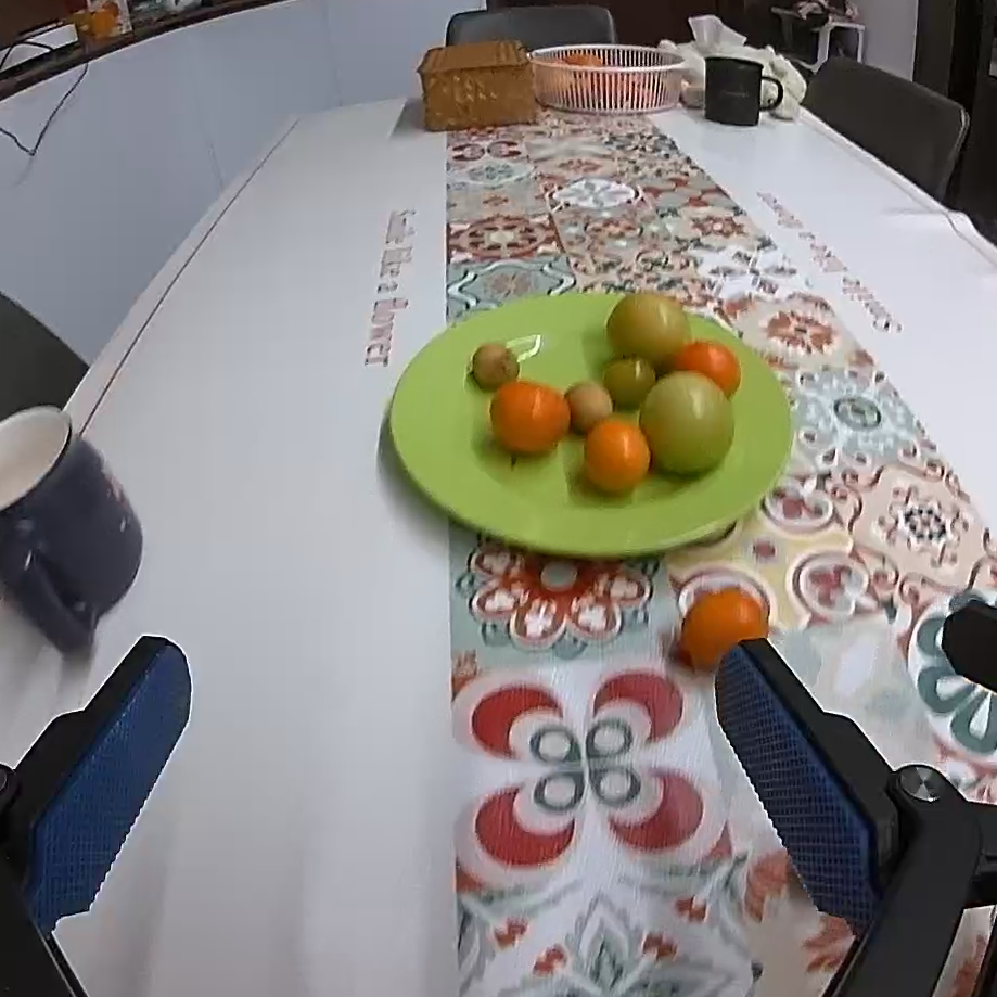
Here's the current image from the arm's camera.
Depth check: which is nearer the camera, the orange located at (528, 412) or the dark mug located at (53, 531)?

Of the orange located at (528, 412) and the dark mug located at (53, 531), the shallower in depth is the dark mug.

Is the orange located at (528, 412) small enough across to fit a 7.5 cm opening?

yes

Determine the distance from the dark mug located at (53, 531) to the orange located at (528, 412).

The vector from the dark mug located at (53, 531) to the orange located at (528, 412) has a length of 23.1 cm.

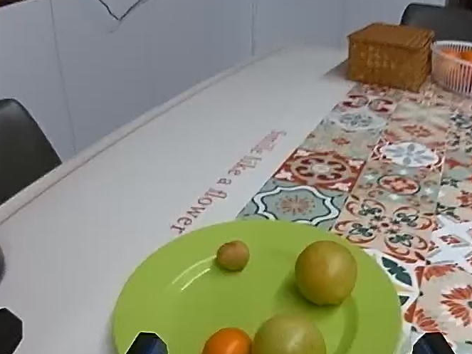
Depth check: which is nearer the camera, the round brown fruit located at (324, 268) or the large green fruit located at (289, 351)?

Of the round brown fruit located at (324, 268) and the large green fruit located at (289, 351), the shallower in depth is the large green fruit.

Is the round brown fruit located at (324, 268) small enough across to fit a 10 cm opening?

yes

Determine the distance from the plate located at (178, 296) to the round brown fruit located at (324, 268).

The vector from the plate located at (178, 296) to the round brown fruit located at (324, 268) has a length of 12.3 cm.

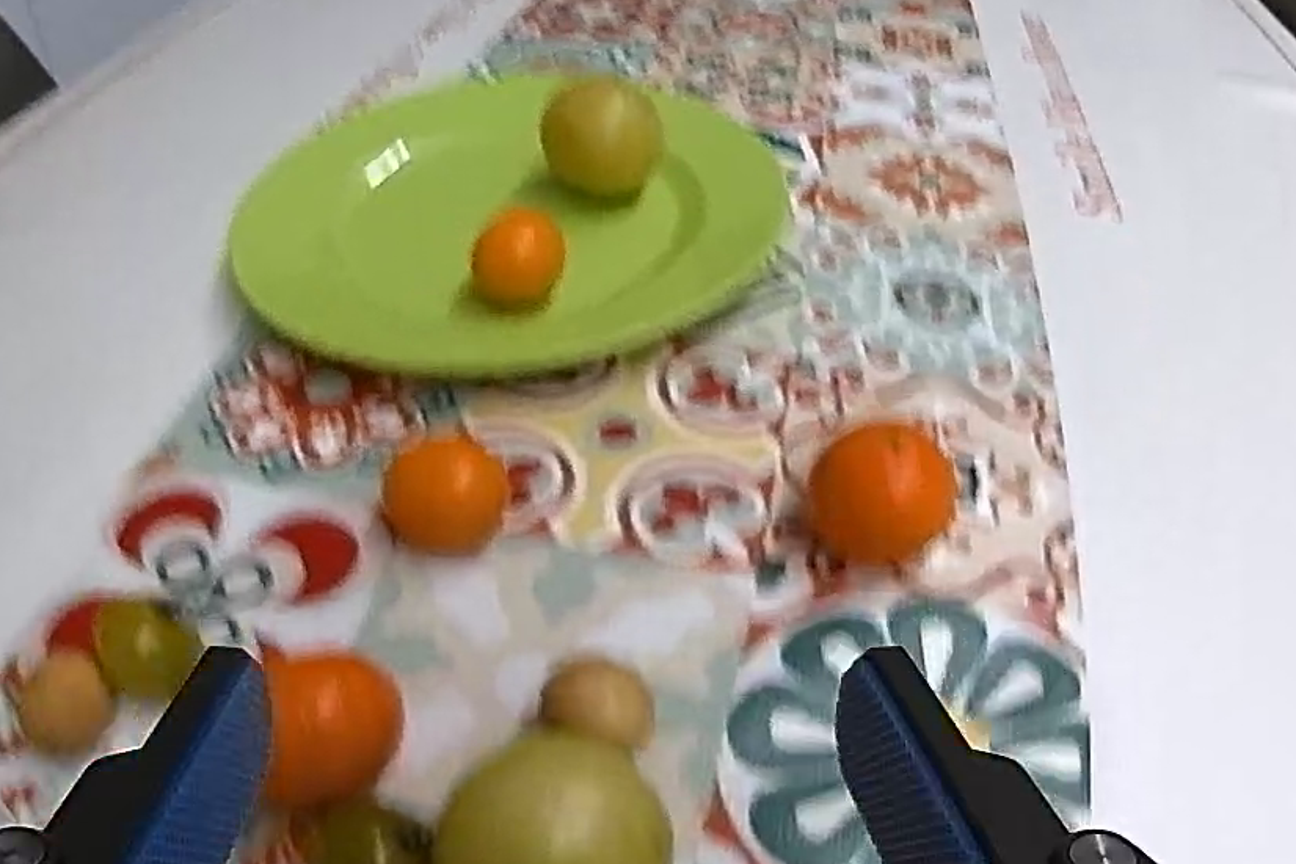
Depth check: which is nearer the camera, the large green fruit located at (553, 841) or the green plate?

Of the large green fruit located at (553, 841) and the green plate, the shallower in depth is the large green fruit.

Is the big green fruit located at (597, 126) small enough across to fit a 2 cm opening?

no

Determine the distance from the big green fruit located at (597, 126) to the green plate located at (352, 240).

The vector from the big green fruit located at (597, 126) to the green plate located at (352, 240) has a length of 10.7 cm.

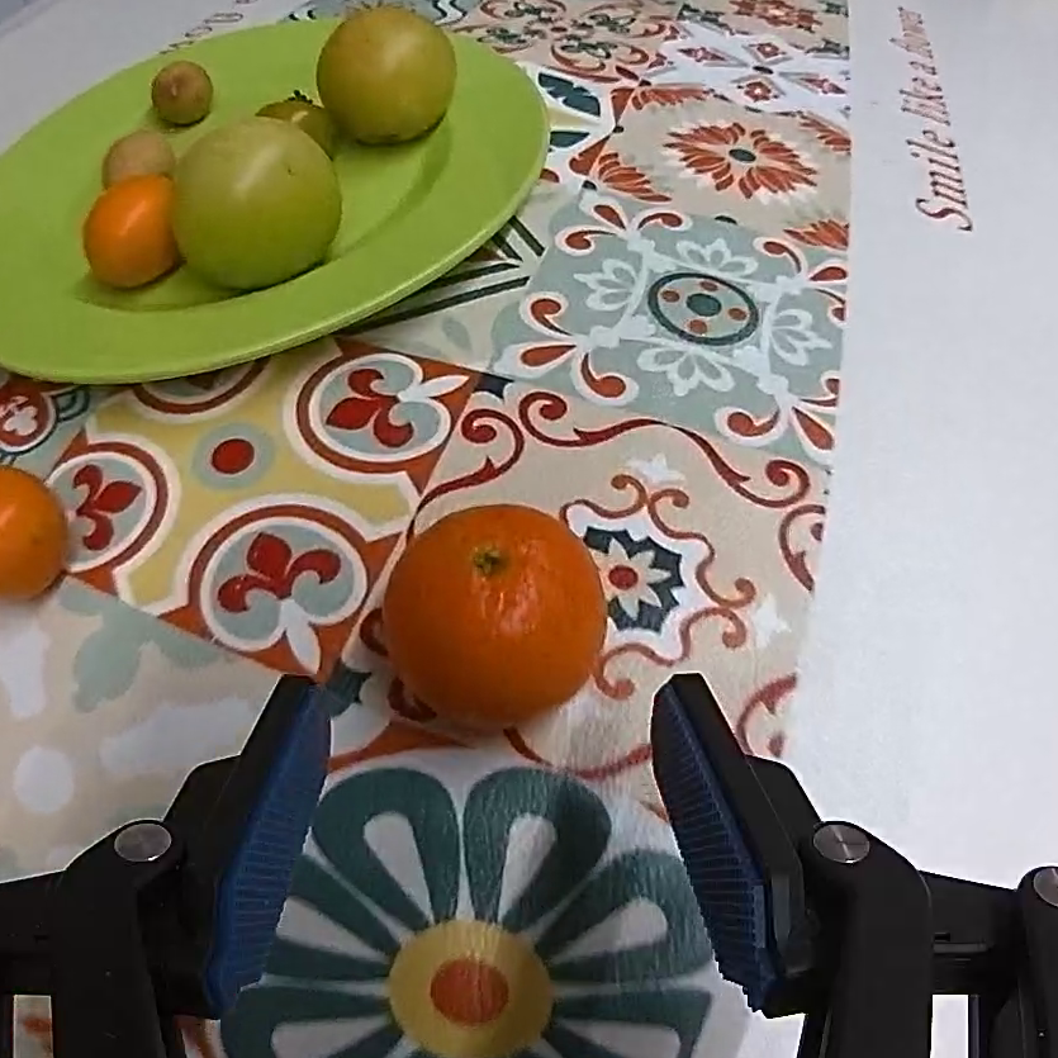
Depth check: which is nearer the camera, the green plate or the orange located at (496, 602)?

Of the green plate and the orange located at (496, 602), the shallower in depth is the orange.

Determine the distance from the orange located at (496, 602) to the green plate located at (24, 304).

The vector from the orange located at (496, 602) to the green plate located at (24, 304) has a length of 17.9 cm.

